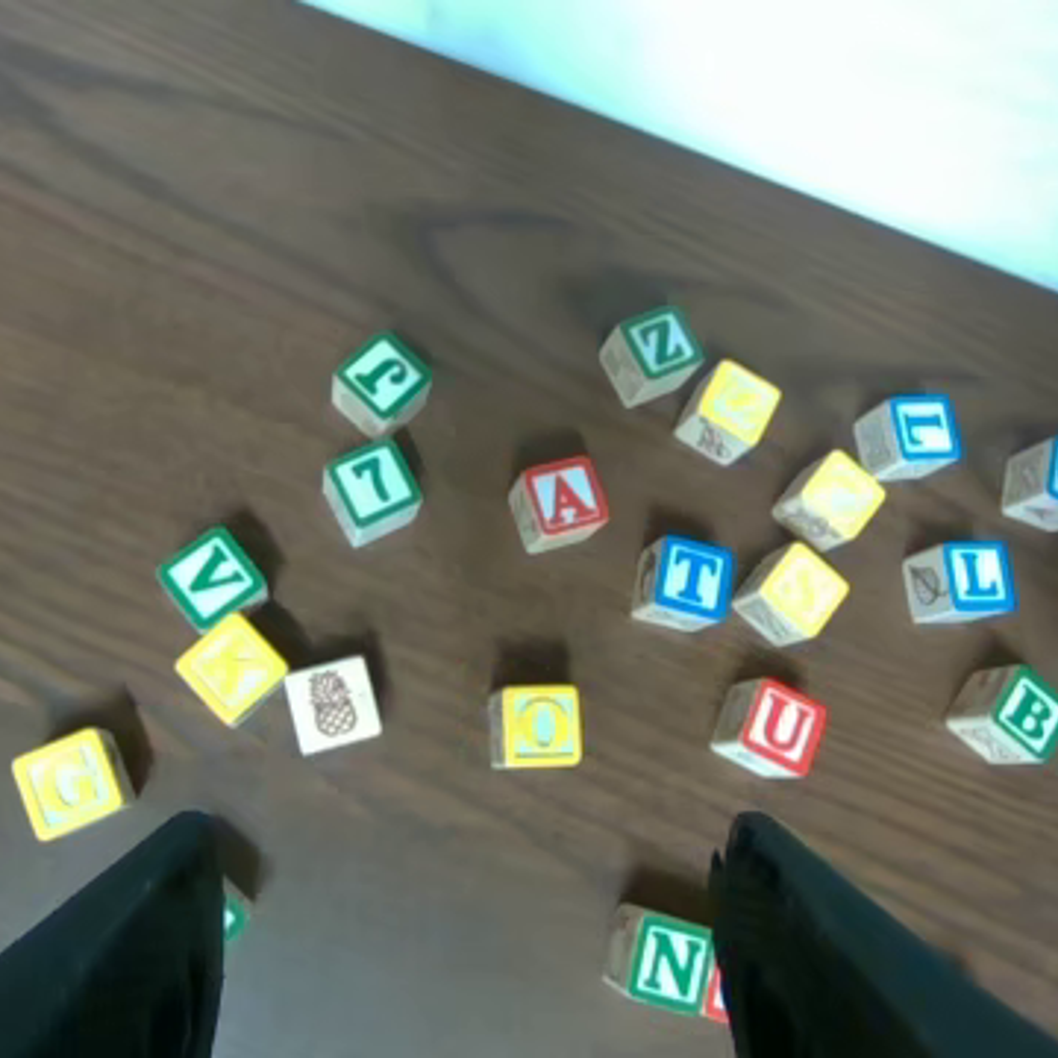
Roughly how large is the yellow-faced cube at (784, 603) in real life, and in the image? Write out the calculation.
Real size: about 3.9 cm
Edges: (759, 633), (821, 562)
Size in pixels = sqrt((821 - 759)^2 + (633 - 562)^2) = 94 px
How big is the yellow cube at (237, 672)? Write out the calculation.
Real size: about 3.1 cm
Edges: (202, 637), (263, 698)
Size in pixels = sqrt((263 - 202)^2 + (698 - 637)^2) = 86 px
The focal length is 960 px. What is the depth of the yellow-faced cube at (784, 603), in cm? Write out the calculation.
Distance from the camera = focal length * real size / size in pixels = 960 * 3.9 / 94 = 39.8 cm
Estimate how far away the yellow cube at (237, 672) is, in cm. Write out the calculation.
Distance from the camera = focal length * real size / size in pixels = 960 * 3.1 / 86 = 34.6 cm
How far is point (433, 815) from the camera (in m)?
0.38
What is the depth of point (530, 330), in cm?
43.8
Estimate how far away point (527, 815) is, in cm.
38.3
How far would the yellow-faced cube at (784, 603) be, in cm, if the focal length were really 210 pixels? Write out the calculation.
Distance from the camera = focal length * real size / size in pixels = 210 * 3.9 / 94 = 8.7 cm
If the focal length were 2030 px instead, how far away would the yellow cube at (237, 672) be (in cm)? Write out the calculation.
Distance from the camera = focal length * real size / size in pixels = 2030 * 3.1 / 86 = 73.2 cm
